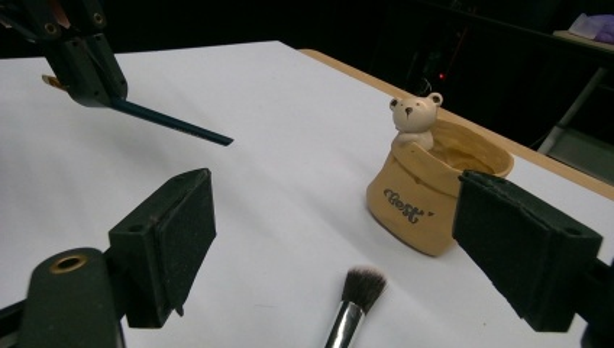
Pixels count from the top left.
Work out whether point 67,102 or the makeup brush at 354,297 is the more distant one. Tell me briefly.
Point 67,102.
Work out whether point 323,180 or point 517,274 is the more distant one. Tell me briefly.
Point 323,180.
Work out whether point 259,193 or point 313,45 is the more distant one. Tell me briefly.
Point 313,45.
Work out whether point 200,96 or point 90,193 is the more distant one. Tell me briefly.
Point 200,96.
